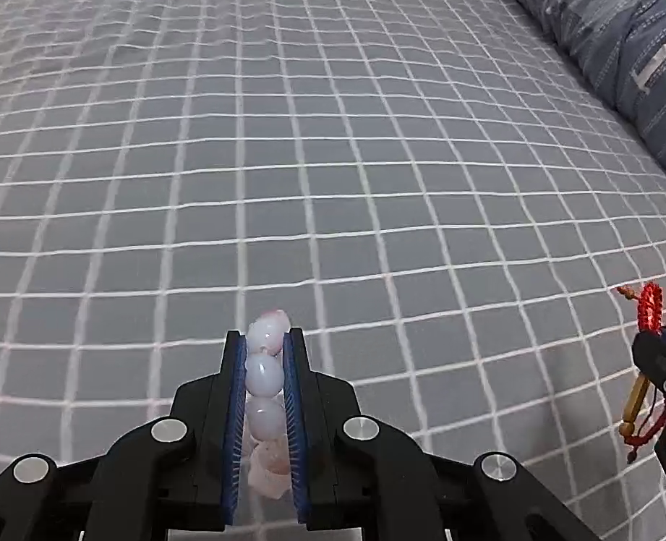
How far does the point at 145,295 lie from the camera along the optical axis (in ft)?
0.868

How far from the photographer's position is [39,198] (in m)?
0.293

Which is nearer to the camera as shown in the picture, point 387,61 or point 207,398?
point 207,398

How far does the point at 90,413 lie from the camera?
0.214 m

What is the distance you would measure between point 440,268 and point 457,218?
58 millimetres

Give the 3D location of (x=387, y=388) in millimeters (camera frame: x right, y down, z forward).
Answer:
(34, 70, 258)

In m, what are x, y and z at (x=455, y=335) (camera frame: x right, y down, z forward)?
(0.082, 0.043, 0.287)

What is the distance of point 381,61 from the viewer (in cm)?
49.2

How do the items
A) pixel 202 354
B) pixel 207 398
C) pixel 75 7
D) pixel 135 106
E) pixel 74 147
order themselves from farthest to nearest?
pixel 75 7, pixel 135 106, pixel 74 147, pixel 202 354, pixel 207 398

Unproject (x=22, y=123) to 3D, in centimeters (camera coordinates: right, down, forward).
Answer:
(-29.9, -14.2, 33.9)

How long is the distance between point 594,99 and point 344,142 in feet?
1.501

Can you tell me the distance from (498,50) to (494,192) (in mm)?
334

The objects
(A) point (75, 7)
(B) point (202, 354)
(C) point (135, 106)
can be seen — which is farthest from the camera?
(A) point (75, 7)

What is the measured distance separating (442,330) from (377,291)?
51mm

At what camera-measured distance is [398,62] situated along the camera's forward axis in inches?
19.53

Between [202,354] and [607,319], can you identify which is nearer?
[202,354]

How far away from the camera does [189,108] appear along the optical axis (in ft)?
1.260

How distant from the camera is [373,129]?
0.408 m

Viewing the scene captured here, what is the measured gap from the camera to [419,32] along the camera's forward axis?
1.826 feet

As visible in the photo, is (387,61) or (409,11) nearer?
(387,61)

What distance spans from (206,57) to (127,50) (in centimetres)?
9.9

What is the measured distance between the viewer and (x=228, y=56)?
0.450 m

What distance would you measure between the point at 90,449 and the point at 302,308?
0.504 ft
